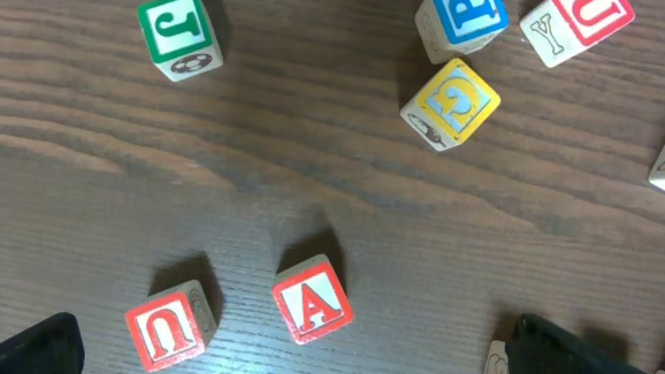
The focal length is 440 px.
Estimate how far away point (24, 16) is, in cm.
23.6
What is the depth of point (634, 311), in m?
0.225
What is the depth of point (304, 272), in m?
0.199
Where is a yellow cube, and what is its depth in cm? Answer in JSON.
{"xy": [450, 101], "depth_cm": 20.0}
